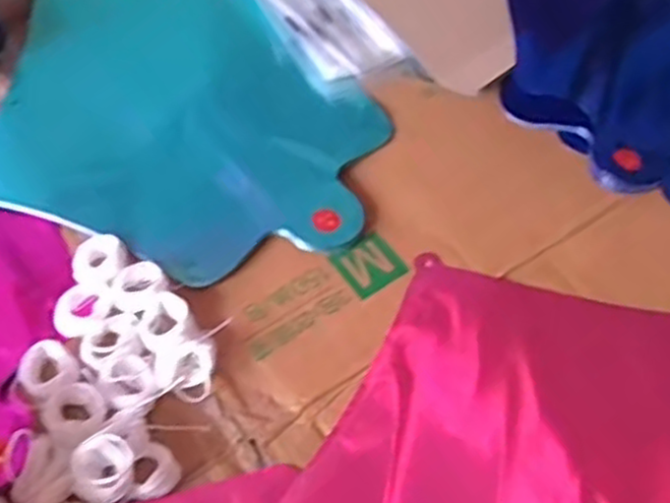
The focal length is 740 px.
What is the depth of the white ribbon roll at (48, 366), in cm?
37.1
